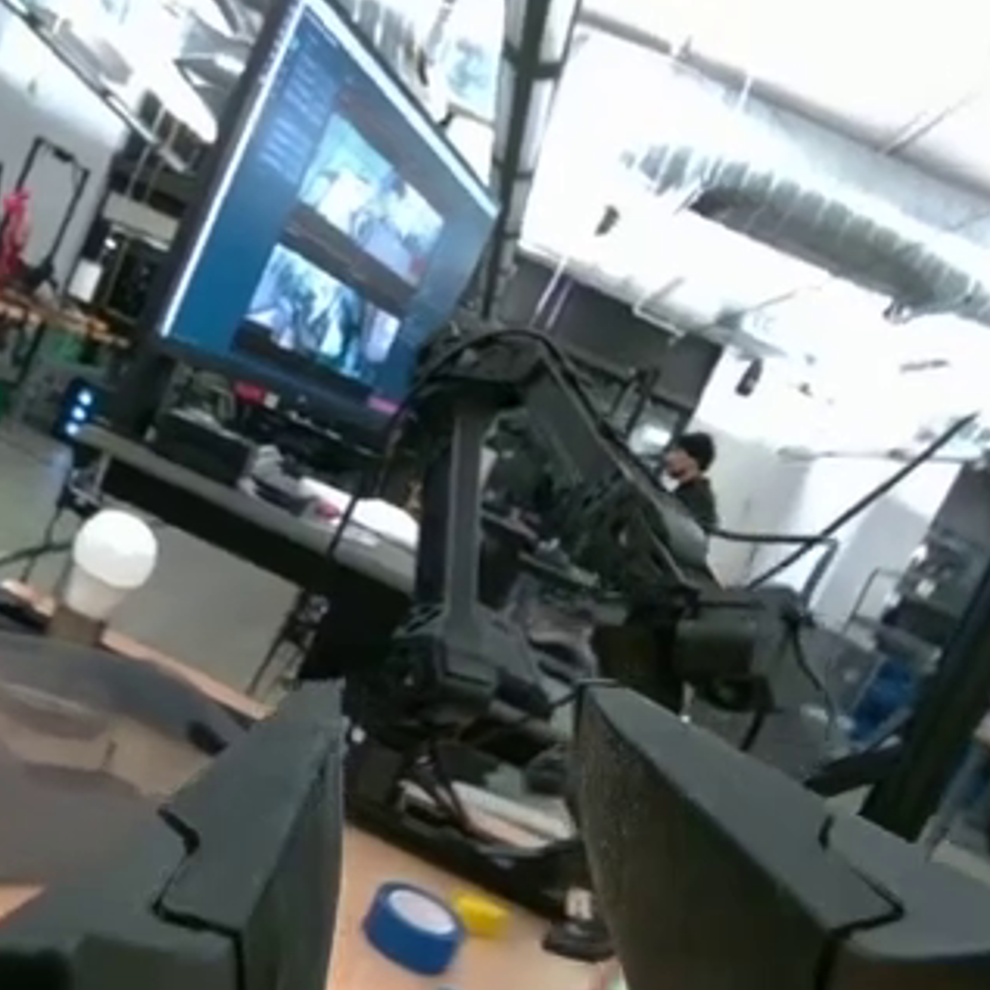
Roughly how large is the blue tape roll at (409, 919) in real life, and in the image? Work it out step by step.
Physical size ≈ 6.0 cm
Edge pixels: (370, 907), (459, 952)
Size in the image = √((459 - 370)² + (952 - 907)²) = 100 px
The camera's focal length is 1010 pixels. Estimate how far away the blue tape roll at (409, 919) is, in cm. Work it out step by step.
Depth = focal length × physical size / size in the image = 1010 × 6.0 / 100 = 60.6 cm
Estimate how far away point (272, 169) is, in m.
1.110
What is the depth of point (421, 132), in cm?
134.9
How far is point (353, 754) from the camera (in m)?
0.803
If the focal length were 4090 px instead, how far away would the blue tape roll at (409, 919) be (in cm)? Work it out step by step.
Depth = focal length × physical size / size in the image = 4090 × 6.0 / 100 = 245.4 cm
